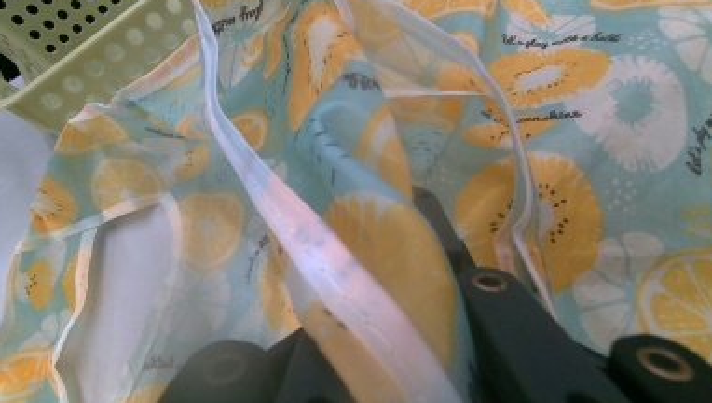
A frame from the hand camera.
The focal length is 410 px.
### Can you tell how far the spot at pixel (13, 19) is from the camera?
13.8 inches

### Can you tell how far the spot at pixel (153, 75) is from the camera?
10.2 inches

### Can you tell how far the spot at pixel (25, 53) is from the camera?
13.7 inches

### Can you tell how far the spot at pixel (27, 219) is from the camera?
11.6 inches

